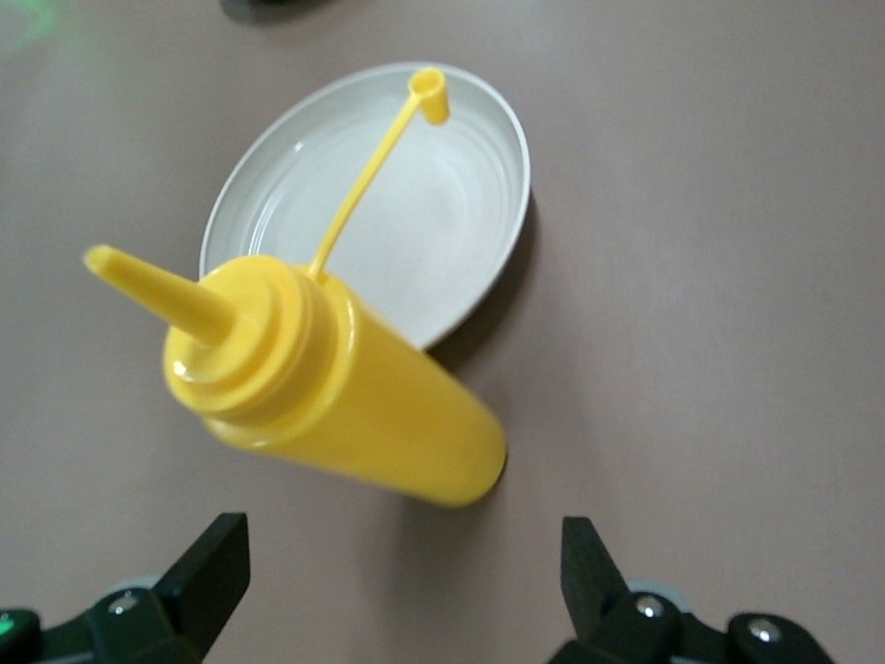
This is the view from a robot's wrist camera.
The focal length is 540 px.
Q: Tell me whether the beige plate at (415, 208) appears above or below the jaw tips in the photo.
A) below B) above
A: B)
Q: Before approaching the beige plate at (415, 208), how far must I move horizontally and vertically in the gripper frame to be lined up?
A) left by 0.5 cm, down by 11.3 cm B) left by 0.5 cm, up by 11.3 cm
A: B)
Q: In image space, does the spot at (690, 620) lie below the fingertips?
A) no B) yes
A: B)
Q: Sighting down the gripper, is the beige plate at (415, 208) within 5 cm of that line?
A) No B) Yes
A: A)
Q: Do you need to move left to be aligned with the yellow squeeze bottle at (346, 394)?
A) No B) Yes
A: B)
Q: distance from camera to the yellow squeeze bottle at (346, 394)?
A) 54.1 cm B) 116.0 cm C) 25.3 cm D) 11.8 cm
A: D)
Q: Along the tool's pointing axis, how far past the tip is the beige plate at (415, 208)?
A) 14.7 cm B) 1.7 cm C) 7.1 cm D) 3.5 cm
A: A)
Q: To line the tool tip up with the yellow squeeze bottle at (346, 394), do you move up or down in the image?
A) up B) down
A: A)
